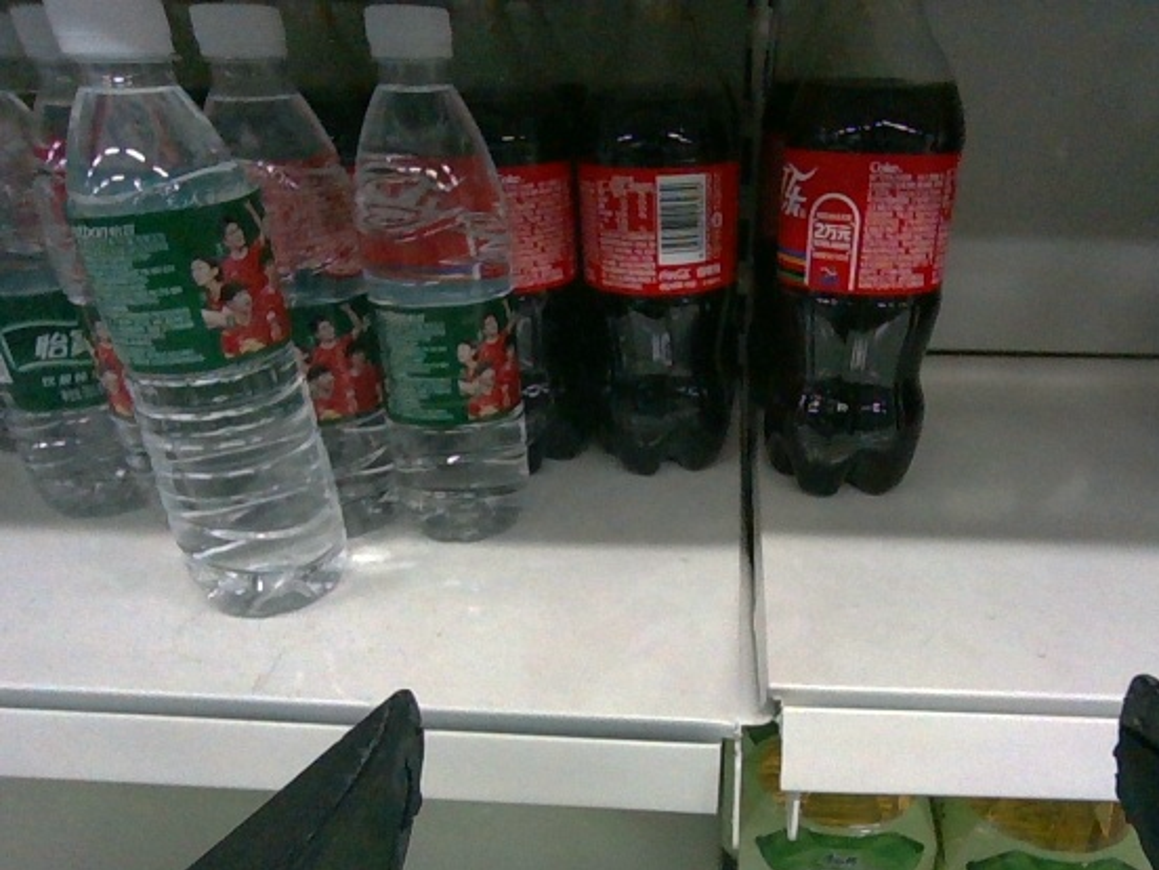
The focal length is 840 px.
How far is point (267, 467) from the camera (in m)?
0.32
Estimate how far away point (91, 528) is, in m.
0.41
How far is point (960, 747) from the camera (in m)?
0.30
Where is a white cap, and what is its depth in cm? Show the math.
Pixel: (404, 32)
Edge pixels: (366, 32), (450, 32)
Span in the image = 450 - 366 = 84 px
True span ≈ 3.0 cm
Depth = focal length * true span / span in the image = 840 * 3.0 / 84 = 30.0 cm
